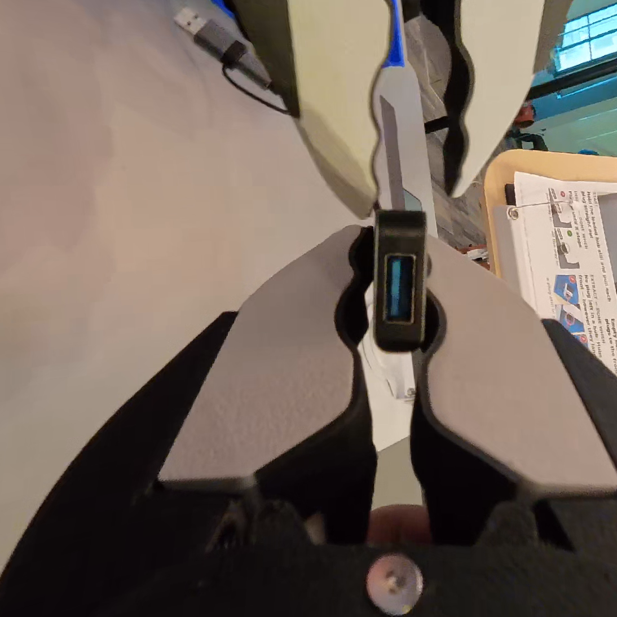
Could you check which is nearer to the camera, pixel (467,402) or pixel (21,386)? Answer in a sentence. Comparing pixel (467,402) and pixel (21,386), the smaller distance from the camera belongs to pixel (467,402).
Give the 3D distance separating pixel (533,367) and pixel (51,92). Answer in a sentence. The direct distance between pixel (533,367) and pixel (51,92) works out to 27.8 centimeters.
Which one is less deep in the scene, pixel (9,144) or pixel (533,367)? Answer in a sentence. Looking at pixel (9,144) and pixel (533,367), the camera sits closer to pixel (533,367).
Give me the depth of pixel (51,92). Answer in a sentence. The estimated depth of pixel (51,92) from the camera is 25.8 centimeters.
